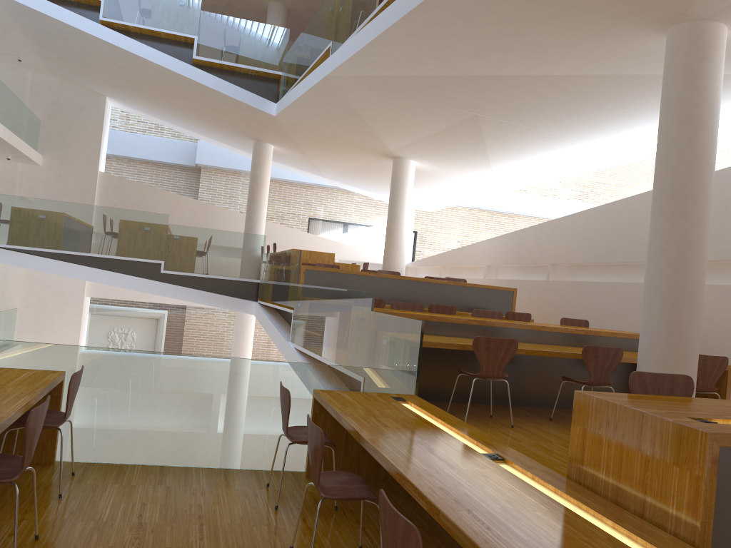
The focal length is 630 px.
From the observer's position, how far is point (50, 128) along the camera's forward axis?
13835 mm

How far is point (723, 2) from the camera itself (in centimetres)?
451

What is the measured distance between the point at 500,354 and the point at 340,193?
11.5 metres

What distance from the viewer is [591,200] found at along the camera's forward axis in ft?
30.1

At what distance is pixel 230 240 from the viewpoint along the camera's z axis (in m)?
10.6

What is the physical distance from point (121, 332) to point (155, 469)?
11.2 m

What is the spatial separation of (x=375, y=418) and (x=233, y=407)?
4.07ft

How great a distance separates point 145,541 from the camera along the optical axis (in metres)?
3.10

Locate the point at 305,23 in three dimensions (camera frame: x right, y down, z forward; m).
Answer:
(-1.36, -5.63, 14.24)

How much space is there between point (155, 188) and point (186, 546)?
1257cm

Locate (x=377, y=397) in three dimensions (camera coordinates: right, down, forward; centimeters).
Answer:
(9, 85, 437)

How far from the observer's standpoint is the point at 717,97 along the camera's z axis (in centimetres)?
483

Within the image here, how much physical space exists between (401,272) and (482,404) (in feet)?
19.4

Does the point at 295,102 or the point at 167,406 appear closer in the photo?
the point at 167,406

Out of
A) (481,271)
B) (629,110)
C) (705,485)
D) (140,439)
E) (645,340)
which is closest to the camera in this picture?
(705,485)

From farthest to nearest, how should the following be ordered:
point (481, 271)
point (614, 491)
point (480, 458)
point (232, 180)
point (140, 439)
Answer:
point (232, 180) → point (481, 271) → point (140, 439) → point (480, 458) → point (614, 491)

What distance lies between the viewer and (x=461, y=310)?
9.00 metres

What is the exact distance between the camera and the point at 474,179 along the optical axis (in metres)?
12.2

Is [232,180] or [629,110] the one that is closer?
[629,110]

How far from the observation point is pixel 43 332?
1382 centimetres

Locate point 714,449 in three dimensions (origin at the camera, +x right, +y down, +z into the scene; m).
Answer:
(1.15, 0.58, 2.09)

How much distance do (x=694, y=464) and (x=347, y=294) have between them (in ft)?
14.6

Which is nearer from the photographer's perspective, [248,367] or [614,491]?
[614,491]
